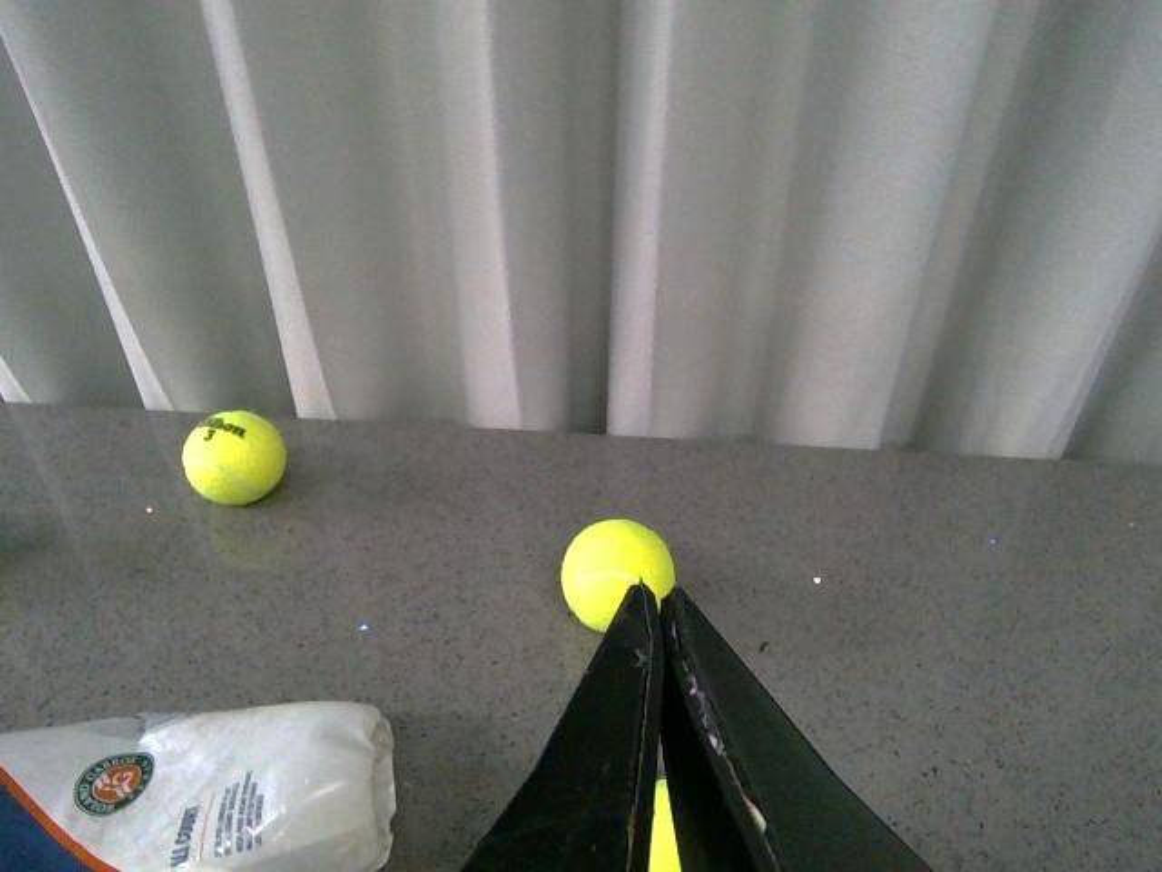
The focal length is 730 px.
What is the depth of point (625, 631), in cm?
8.7
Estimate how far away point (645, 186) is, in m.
0.504
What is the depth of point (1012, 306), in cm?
56.5
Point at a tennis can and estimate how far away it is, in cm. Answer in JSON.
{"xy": [202, 787], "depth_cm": 28.4}
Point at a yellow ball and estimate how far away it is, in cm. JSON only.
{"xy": [616, 562], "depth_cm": 40.8}
